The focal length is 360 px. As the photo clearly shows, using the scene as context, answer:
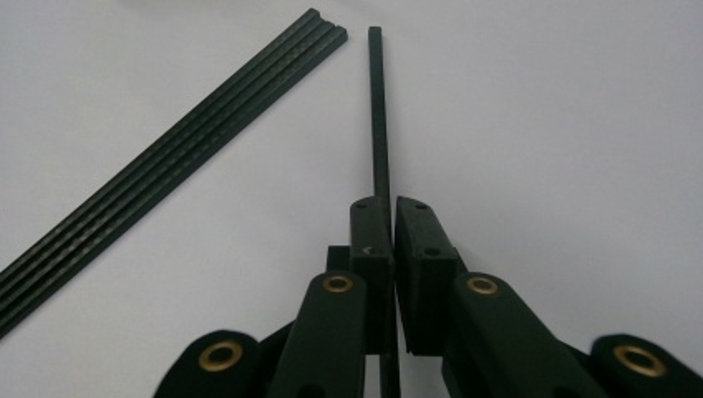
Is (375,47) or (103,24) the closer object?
(375,47)

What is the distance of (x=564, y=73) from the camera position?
15.5 cm

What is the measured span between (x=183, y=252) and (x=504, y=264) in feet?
0.375

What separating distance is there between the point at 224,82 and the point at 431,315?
0.139m

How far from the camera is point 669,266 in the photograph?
11.7 centimetres

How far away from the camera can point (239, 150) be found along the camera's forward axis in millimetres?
151

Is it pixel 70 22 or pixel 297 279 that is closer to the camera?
pixel 297 279

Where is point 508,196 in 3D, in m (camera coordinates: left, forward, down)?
(-0.058, 0.132, -0.001)

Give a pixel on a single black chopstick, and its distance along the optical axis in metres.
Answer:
(377, 106), 0.150 metres

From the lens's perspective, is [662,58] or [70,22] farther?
[70,22]

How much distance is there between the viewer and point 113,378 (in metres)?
0.115

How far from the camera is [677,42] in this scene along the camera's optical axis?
15.7 cm

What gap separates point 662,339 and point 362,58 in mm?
152

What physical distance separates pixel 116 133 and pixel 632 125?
0.216 metres

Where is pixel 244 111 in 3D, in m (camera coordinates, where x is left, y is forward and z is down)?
(0.046, 0.154, -0.037)

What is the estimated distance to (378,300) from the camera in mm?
77

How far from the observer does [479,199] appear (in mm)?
132

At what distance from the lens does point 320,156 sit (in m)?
0.146
